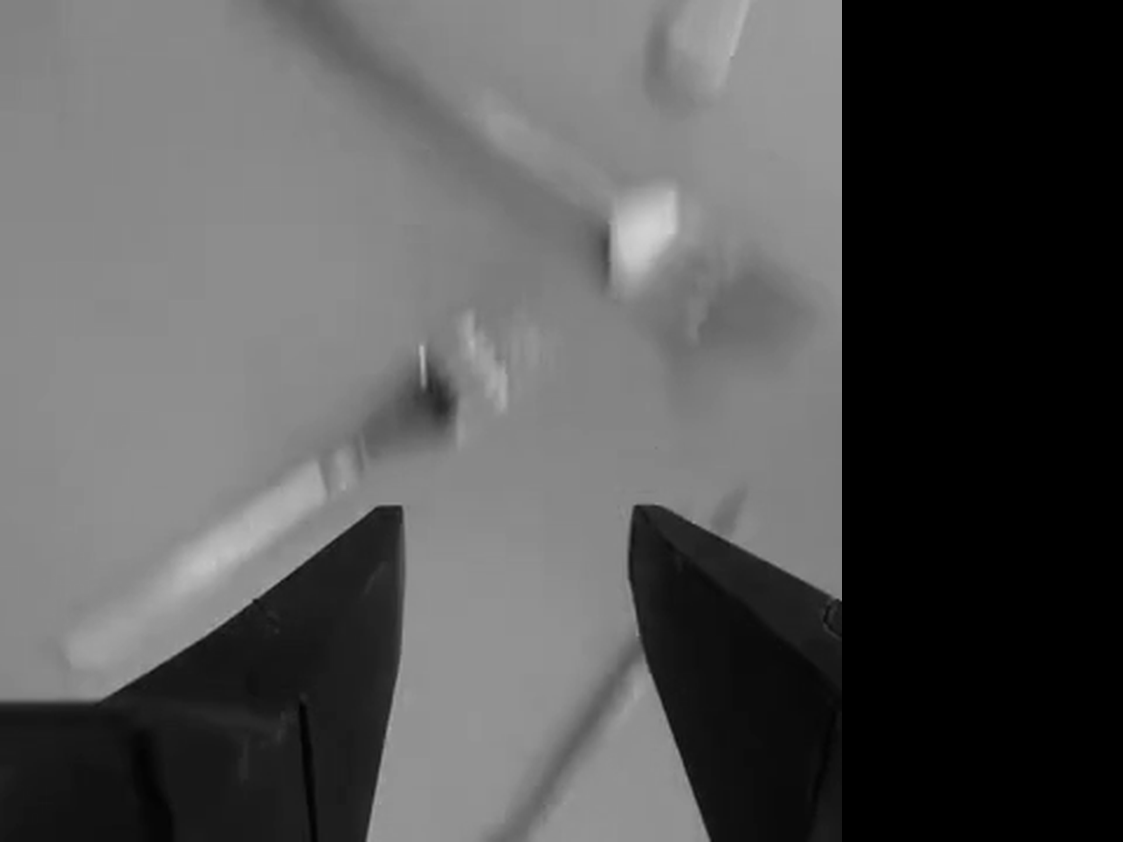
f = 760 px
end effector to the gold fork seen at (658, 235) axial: 5 inches.
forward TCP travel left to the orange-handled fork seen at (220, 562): 4 inches.
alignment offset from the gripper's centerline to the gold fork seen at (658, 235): Right by 2 inches, up by 1 inch.
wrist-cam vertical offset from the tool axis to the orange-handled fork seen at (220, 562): Down by 3 inches.
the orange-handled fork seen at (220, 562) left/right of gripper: Left.
